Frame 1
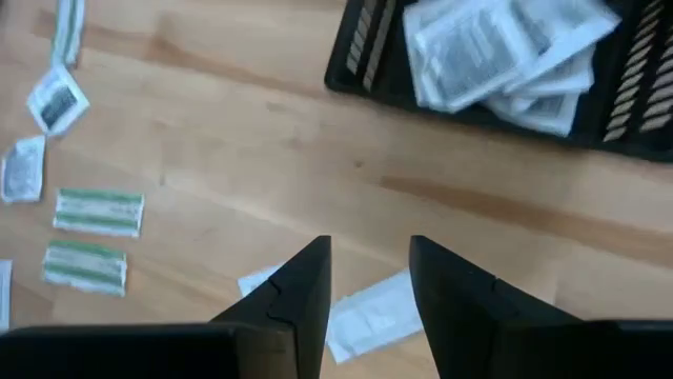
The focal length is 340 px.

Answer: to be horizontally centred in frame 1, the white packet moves right.
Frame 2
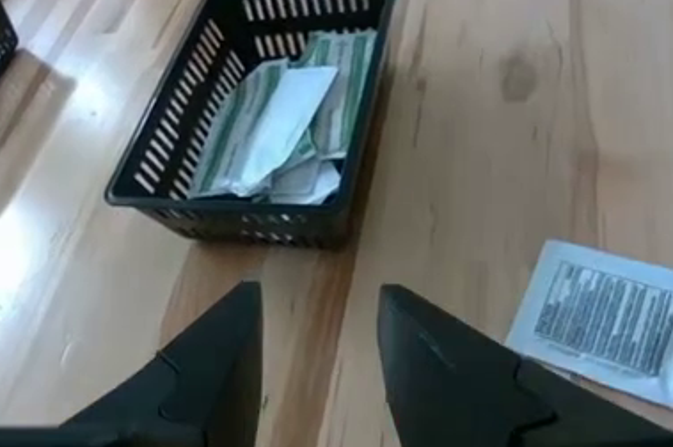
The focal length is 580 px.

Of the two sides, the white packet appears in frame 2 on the right.
